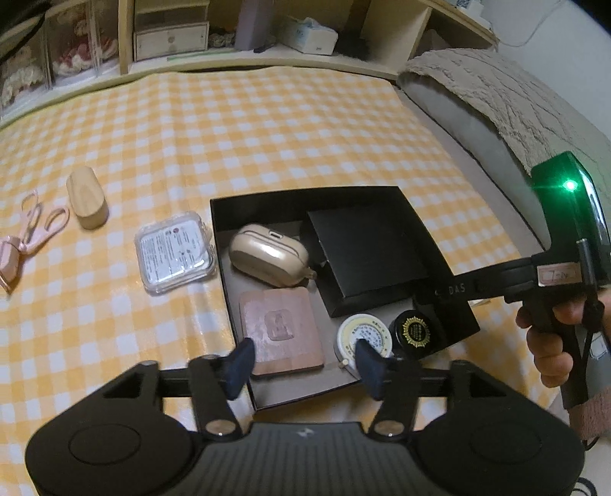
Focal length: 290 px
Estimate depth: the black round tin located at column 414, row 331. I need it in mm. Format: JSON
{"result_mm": 256}

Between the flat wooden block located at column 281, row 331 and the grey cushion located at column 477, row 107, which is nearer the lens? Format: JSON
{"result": "flat wooden block"}

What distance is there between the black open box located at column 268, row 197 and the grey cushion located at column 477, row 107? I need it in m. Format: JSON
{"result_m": 0.545}

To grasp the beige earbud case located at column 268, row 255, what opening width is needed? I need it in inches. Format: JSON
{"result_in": 1.8}

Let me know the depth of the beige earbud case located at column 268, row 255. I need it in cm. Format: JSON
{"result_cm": 24.7}

